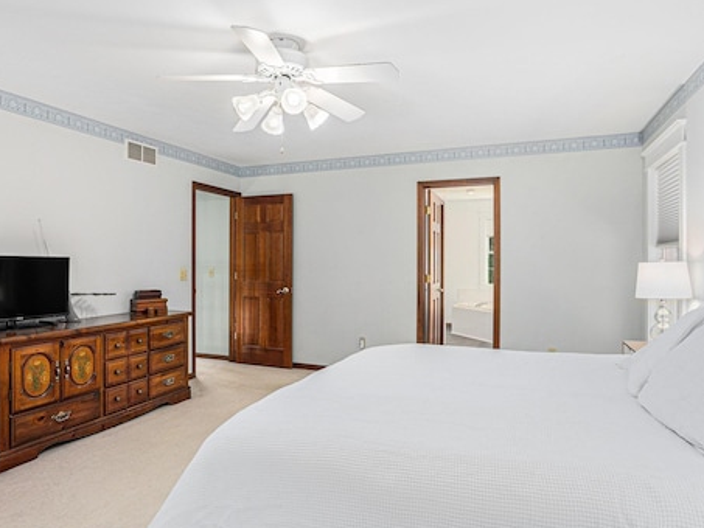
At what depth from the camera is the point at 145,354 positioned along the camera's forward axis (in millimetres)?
3896

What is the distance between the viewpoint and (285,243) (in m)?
5.70

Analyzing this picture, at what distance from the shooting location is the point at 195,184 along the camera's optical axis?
5180mm

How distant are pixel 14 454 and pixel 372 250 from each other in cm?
364

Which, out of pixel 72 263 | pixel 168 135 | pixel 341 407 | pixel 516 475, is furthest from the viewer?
pixel 168 135

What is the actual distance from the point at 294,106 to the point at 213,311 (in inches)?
170

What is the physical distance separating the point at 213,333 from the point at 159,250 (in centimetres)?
188

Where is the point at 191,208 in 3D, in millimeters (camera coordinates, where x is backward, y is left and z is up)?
(-5143, 1721, 592)

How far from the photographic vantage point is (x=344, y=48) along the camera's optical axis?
265 cm

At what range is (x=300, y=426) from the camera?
1.64 meters

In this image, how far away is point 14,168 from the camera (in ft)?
11.2

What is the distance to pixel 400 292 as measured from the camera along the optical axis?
5320 mm

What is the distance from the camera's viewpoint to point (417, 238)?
5221 millimetres

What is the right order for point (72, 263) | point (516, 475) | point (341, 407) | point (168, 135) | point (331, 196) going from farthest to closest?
1. point (331, 196)
2. point (168, 135)
3. point (72, 263)
4. point (341, 407)
5. point (516, 475)

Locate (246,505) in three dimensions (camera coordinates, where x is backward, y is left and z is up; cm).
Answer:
(-148, 33, -74)

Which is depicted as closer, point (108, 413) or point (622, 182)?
point (108, 413)

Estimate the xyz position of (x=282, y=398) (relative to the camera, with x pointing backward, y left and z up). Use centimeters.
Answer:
(-200, 29, -56)

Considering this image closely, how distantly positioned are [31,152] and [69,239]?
0.70 meters

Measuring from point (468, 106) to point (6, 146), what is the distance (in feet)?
11.1

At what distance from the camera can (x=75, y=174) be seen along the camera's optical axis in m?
3.85

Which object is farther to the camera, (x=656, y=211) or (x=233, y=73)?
(x=656, y=211)

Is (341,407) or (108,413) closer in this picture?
(341,407)

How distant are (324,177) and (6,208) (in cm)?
313
